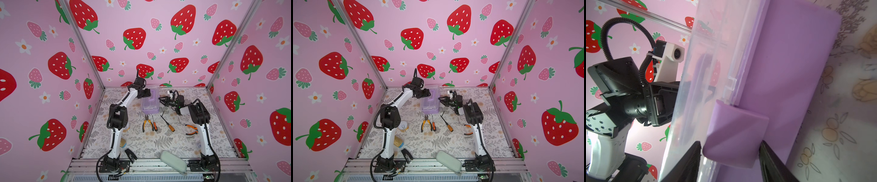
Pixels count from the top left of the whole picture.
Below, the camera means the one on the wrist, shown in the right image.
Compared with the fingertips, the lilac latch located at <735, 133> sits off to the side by 6mm right.
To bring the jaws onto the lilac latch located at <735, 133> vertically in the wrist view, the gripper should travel 20mm up.
